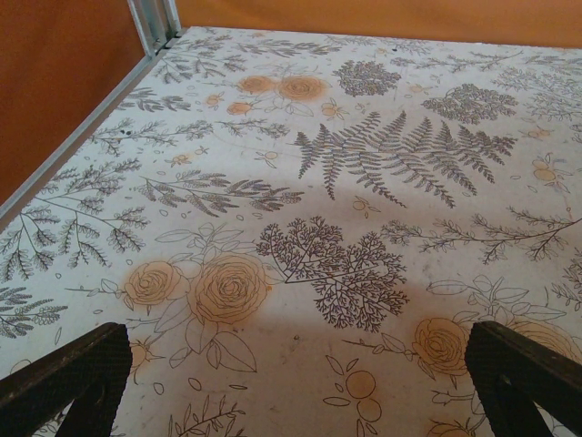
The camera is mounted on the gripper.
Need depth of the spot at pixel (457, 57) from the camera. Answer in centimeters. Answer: Approximately 33.1 centimeters.
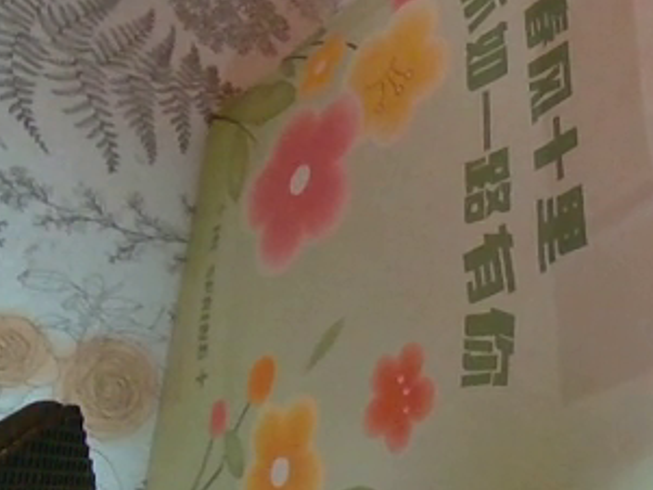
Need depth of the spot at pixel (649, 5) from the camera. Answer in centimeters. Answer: Approximately 19.3 centimeters.
